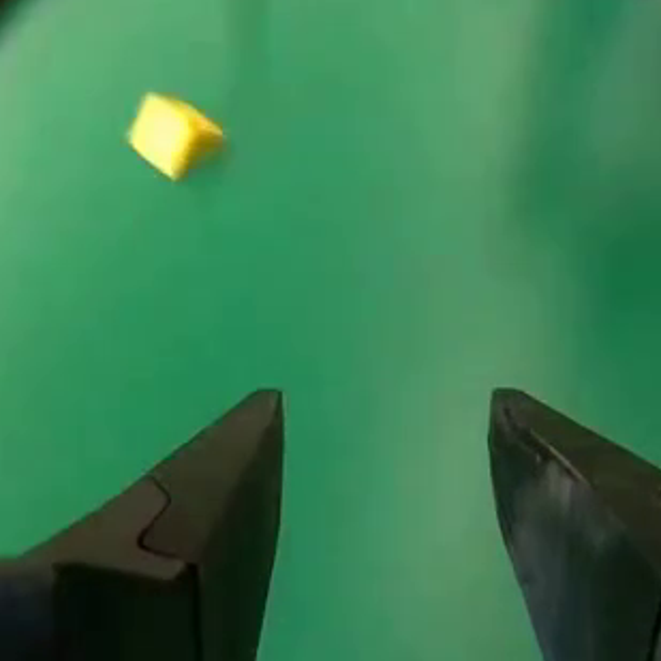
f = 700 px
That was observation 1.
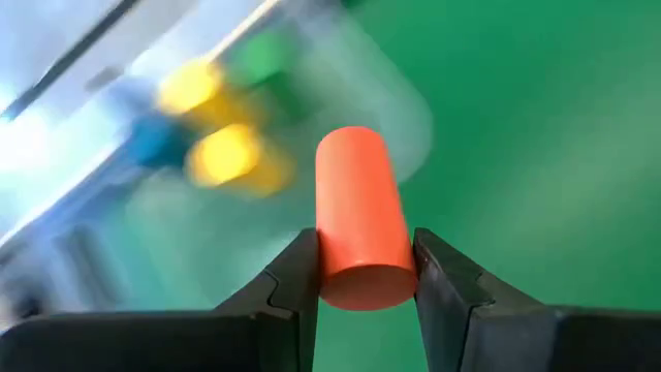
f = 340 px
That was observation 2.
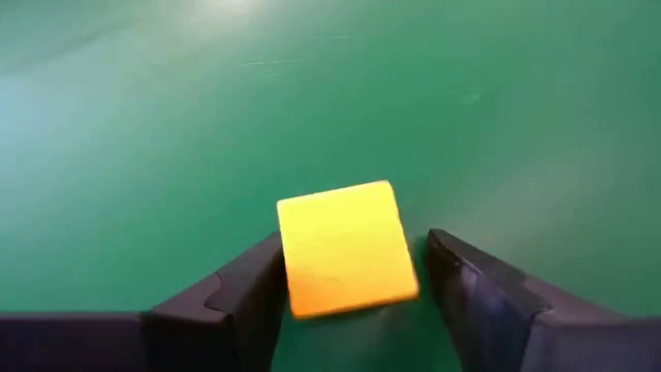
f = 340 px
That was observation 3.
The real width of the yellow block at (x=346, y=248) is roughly 2.9 cm.
